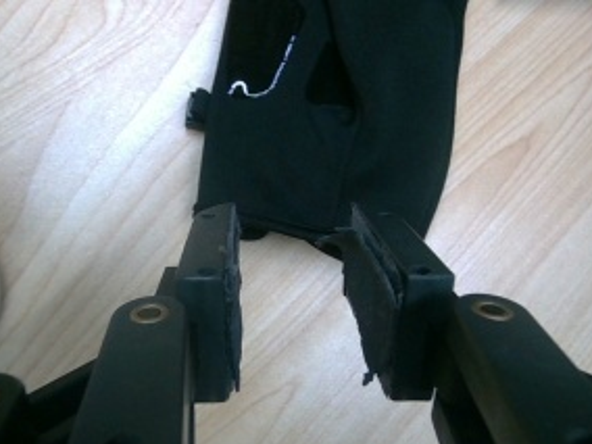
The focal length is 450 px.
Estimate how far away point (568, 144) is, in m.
0.195
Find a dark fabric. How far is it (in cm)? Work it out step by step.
Location: (328, 115)
Opposite edges: (210, 103), (453, 126)
Apparent span = √((453 - 210)² + (126 - 103)²) = 244 px
Real span ≈ 9.6 cm
Depth = focal length · real span / apparent span = 450 · 9.6 / 244 = 17.7 cm
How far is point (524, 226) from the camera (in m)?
0.186
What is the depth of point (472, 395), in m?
0.067
